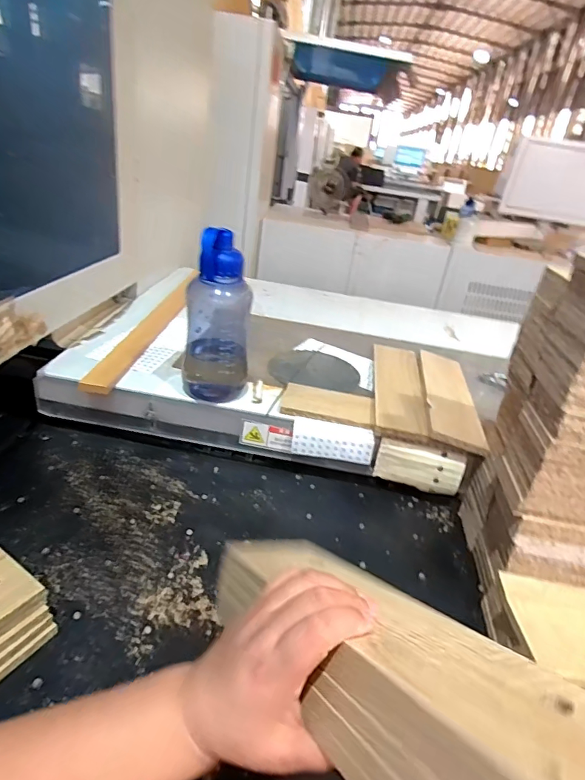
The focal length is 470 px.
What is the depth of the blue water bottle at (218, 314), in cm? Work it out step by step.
Endpoints: (224, 228), (211, 402)
Real size ≈ 28.3 cm
Size in pixels = √((224 - 211)² + (402 - 228)²) = 174 px
Depth = focal length · real size / size in pixels = 470 · 28.3 / 174 = 76.4 cm
